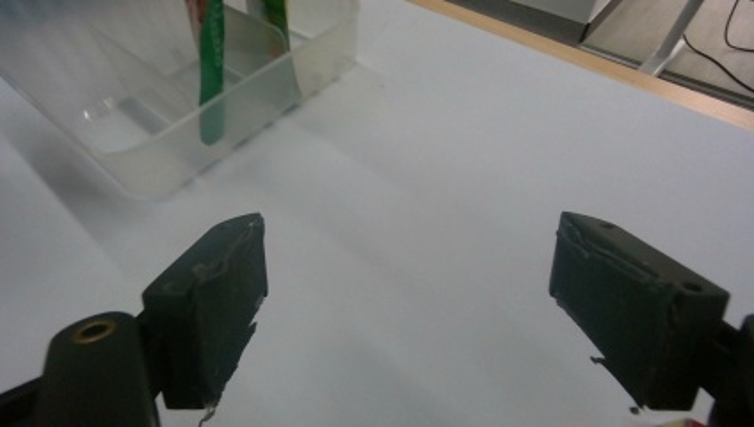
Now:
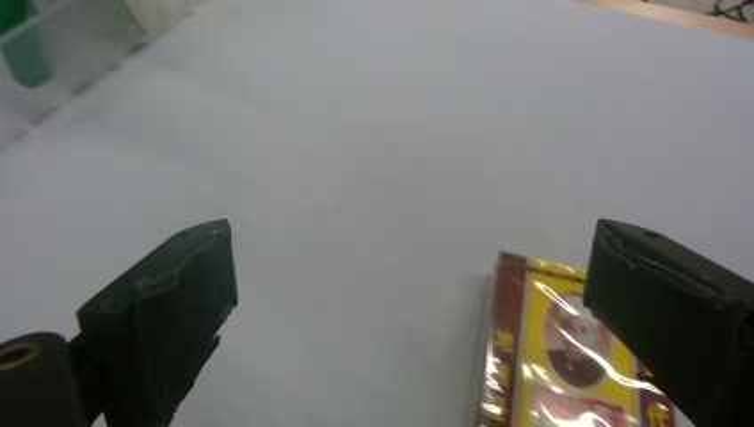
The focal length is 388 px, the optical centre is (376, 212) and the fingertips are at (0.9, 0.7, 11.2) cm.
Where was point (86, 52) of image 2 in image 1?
[253, 114]
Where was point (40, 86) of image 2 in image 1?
[214, 143]
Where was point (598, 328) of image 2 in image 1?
out of view
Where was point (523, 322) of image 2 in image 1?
out of view
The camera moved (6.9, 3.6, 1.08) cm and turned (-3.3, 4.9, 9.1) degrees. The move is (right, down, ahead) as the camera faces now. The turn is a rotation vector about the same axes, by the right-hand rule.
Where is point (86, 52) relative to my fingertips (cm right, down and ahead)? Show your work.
Match in image 1: (253, 114)
Lens distortion: small
Without the rotation = (253, 114) rotated by (3.3, -4.9, -9.1) degrees = (197, 111)
Disparity in x = 197 - 86 = 111 px
Pixels from centre = 197 - 376 = -179 px
Depth = (focal length * move right - pixels from centre * move ahead) / disparity = (388 * 6.9 - (-179) * 1.08) / 111 = (2677.2 - (-193.32)) / 111 = 2870.52 / 111 = 25.9 cm
Right of the camera: about -19.6 cm
Down from the camera: about -10.8 cm
Offset = (right, down, depth) - fingertips = (-19.6, -10.8, 25.9) - (0.9, 0.7, 11.2) = (-20.5, -11.5, 14.7) cm
If I closed now, would that point be between the fingertips? no
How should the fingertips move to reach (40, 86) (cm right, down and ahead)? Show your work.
Match in image 1: (214, 143)
Lens distortion: small
Without the rotation = (214, 143) rotated by (3.3, -4.9, -9.1) degrees = (160, 147)
Disparity in x = 160 - 40 = 120 px
Pixels from centre = 160 - 376 = -216 px
Depth = (focal length * move right - pixels from centre * move ahead) / disparity = (388 * 6.9 - (-216) * 1.08) / 120 = (2677.2 - (-233.28)) / 120 = 2910.48 / 120 = 24.3 cm
Right of the camera: about -21.3 cm
Down from the camera: about -8.0 cm
Offset = (right, down, depth) - fingertips = (-21.3, -8.0, 24.3) - (0.9, 0.7, 11.2) = (-22.2, -8.7, 13.1) cm
If I closed now, would that point be between the fingertips? no
